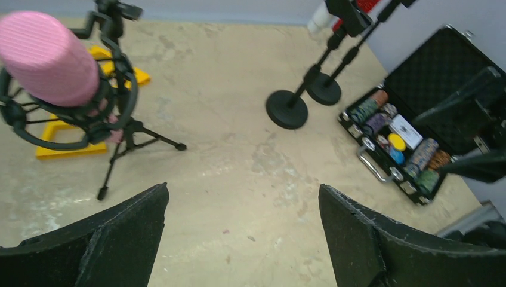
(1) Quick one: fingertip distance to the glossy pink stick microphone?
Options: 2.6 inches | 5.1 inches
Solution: 5.1 inches
